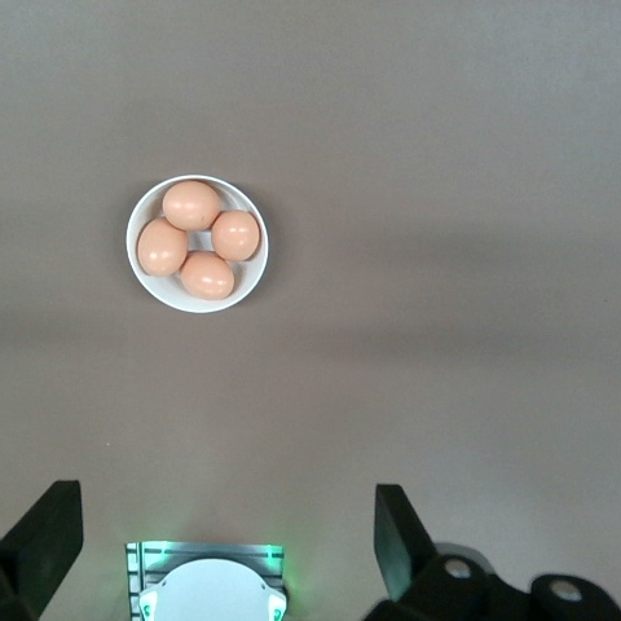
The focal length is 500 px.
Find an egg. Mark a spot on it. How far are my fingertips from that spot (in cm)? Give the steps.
Where the fingertips would meet: pixel (232, 494), depth ≈ 16.4 cm
Egg: pixel (192, 203), depth ≈ 40.6 cm
Forward = object depth - fingertip depth = 40.6 - 16.4 = 24.2 cm
Right of the fingertips ≈ -4.9 cm
Down from the fingertips ≈ -14.8 cm
Total distance = sqrt(forward^2 + right^2 + down^2) = sqrt(24.2^2 + (-4.9)^2 + (-14.8)^2) = 28.8 cm
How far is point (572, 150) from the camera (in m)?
0.446
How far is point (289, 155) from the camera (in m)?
0.442
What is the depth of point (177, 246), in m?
0.426
